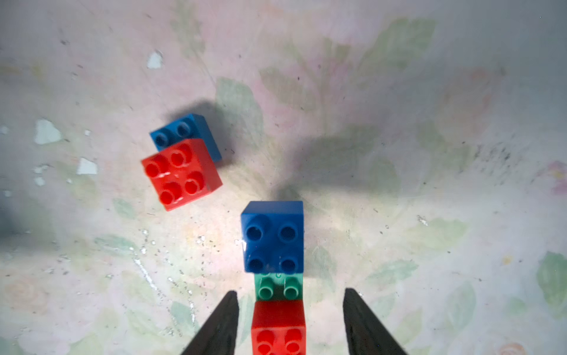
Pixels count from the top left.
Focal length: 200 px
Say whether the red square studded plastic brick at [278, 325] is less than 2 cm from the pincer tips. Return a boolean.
false
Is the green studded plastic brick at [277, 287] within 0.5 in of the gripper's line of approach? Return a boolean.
false
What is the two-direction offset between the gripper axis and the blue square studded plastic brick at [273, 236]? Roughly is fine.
1 cm left, 2 cm up
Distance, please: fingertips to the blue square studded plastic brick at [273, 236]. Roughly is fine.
~3 cm
